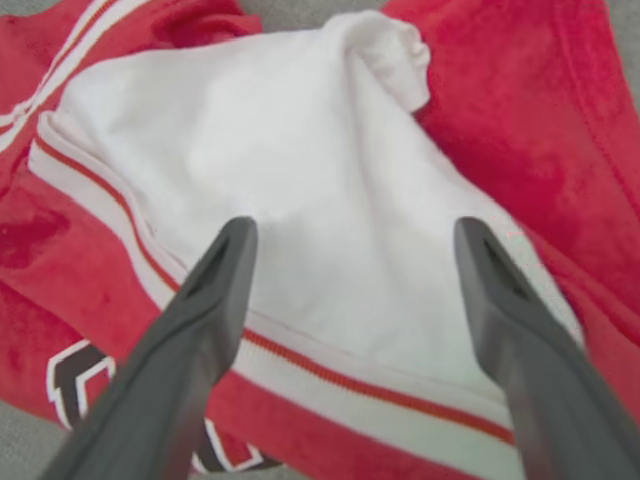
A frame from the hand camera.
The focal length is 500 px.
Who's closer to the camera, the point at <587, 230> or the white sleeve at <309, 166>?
The white sleeve at <309, 166>.

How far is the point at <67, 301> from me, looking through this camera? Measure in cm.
14 centimetres.

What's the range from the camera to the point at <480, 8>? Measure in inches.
5 inches.

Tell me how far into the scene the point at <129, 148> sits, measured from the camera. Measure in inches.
5 inches.

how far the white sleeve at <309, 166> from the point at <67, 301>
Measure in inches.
3 inches.

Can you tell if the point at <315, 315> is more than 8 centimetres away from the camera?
Yep.

